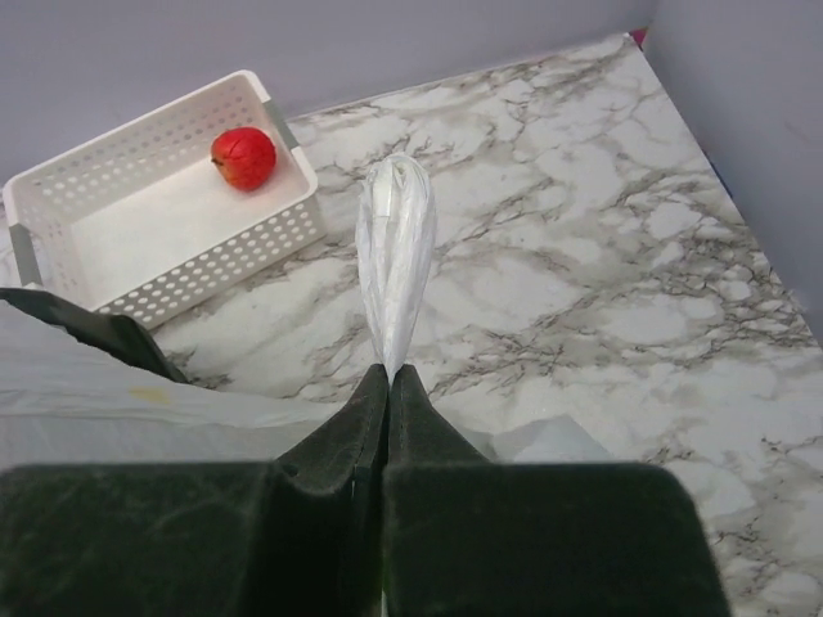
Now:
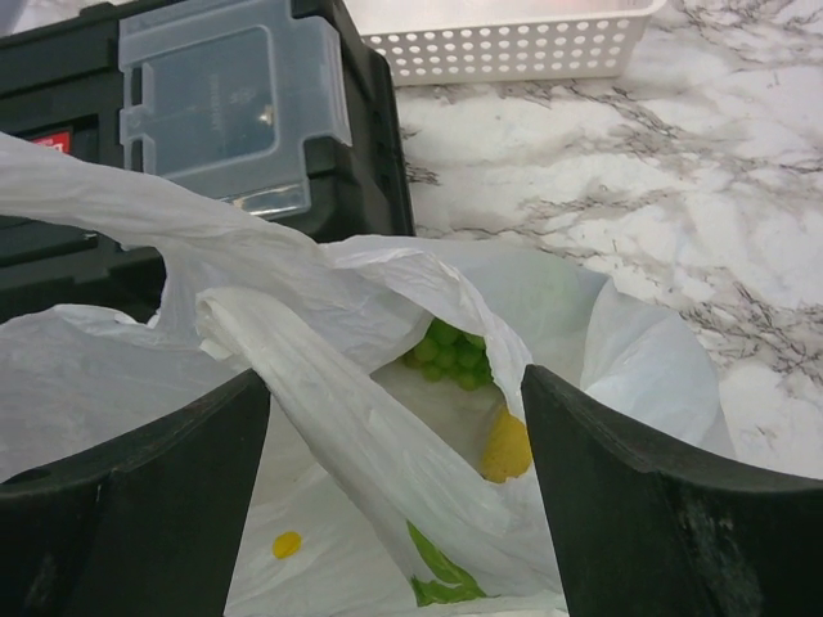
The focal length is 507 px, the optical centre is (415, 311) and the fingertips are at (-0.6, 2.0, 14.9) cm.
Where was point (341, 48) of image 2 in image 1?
[71, 333]
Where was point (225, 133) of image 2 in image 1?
out of view
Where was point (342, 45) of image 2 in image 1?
[71, 331]
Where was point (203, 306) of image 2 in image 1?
out of view
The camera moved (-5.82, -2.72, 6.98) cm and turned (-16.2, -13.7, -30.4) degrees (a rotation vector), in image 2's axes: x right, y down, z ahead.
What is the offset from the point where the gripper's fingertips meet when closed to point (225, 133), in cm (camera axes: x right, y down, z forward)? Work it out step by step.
Same point in image 1: out of view, so can't triangulate
Depth by eye: about 25.6 cm
Right of the camera: about -9.7 cm
Down from the camera: about -9.1 cm
From the fingertips = (right, down, depth) - fingertips = (-9.7, -9.1, 25.6) - (-0.6, 2.0, 14.9) = (-9.1, -11.1, 10.7) cm
Between the fingers? no
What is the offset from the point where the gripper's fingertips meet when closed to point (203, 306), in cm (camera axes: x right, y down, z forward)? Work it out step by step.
Same point in image 1: out of view, so can't triangulate
Depth by eye: about 15.2 cm
Right of the camera = (x - centre x) * depth / focal length = (203 - 415) * 15.2 / 507 = -6.4 cm
Down from the camera = (y - centre y) * depth / focal length = (306 - 311) * 15.2 / 507 = -0.1 cm
From the fingertips = (right, down, depth) - fingertips = (-6.4, -0.1, 15.2) - (-0.6, 2.0, 14.9) = (-5.8, -2.1, 0.3) cm
Between the fingers? no
